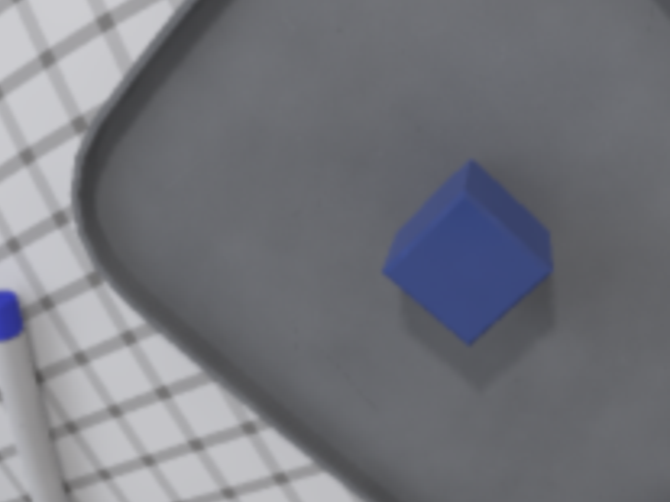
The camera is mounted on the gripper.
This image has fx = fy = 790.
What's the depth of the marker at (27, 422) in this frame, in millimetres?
271 millimetres
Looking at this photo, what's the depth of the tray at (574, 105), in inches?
7.9 inches
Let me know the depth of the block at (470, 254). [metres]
0.190 metres
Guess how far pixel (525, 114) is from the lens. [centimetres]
20.4 centimetres
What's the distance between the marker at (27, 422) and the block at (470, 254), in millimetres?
177 millimetres
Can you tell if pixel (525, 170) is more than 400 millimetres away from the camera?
no
